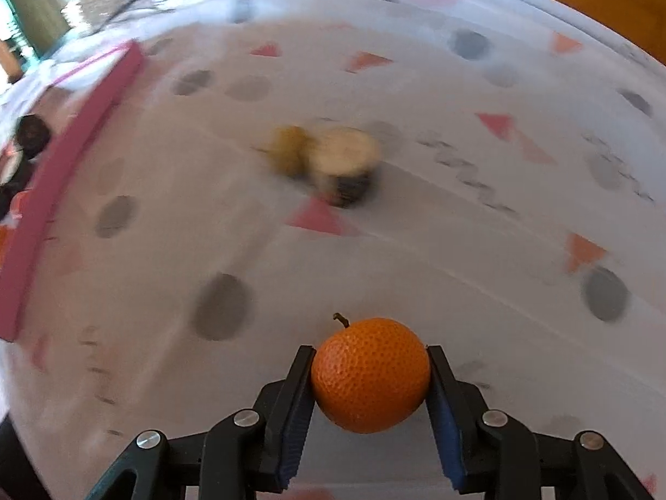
width of the orange at (371, 370)? Use metres.
Answer: Best guess: 0.036 m.
Need depth of the orange at (371, 370) from the camera. Use metres.
Answer: Roughly 0.093 m from the viewpoint.
